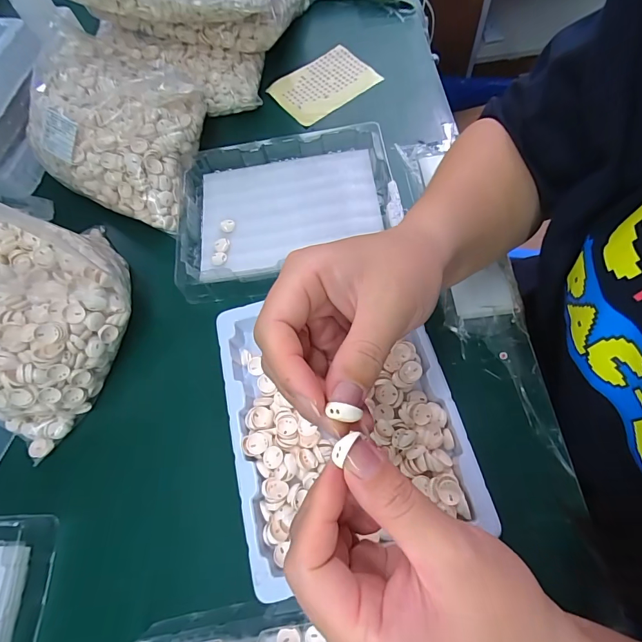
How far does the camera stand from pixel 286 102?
0.485 meters

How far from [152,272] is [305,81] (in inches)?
12.34

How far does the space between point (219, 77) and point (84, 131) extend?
0.171 m

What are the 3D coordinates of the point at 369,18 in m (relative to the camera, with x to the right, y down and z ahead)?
(0.071, -0.435, 0.551)

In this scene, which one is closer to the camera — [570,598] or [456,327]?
[570,598]

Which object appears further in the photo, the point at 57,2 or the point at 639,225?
the point at 57,2

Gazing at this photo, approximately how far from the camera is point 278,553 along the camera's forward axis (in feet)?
0.890

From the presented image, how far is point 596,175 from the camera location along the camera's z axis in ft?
0.743

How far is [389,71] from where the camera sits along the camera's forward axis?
0.486m

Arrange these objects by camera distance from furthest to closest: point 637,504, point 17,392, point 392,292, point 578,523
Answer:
point 17,392
point 578,523
point 637,504
point 392,292

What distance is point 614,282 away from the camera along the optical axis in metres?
0.223

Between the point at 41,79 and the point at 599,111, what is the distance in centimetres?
54.0

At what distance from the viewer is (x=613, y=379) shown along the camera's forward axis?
0.250 metres

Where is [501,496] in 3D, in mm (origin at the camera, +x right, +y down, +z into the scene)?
(138, 134, 284)

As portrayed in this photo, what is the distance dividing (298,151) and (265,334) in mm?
333

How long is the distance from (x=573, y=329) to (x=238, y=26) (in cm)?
48.0

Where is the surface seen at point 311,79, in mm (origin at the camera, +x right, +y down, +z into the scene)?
(-11, -312, 498)

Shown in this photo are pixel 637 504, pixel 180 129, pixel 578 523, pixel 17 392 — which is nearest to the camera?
pixel 637 504

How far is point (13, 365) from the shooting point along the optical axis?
1.004 ft

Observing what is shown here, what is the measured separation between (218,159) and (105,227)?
0.149 metres

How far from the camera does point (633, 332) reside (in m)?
0.226

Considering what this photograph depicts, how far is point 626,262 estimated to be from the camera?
21.5 cm

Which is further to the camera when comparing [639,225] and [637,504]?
[637,504]
